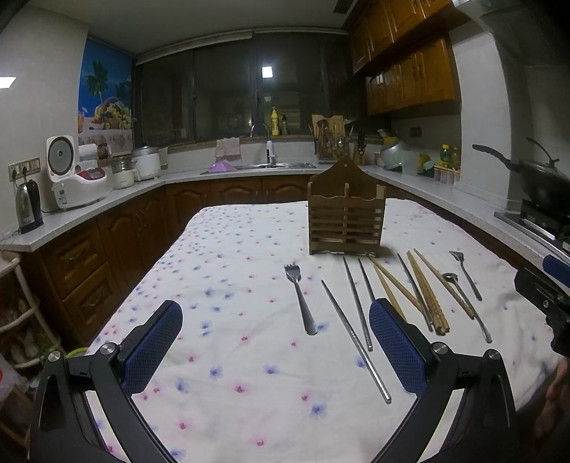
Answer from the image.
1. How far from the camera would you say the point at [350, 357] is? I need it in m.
0.21
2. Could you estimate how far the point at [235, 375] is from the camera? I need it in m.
0.19
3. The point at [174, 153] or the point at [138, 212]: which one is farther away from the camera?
point at [174, 153]
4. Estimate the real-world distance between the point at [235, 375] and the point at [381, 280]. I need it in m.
0.27
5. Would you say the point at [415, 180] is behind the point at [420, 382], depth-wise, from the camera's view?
Yes
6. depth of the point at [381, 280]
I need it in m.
0.35
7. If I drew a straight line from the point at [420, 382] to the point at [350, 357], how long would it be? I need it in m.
0.18
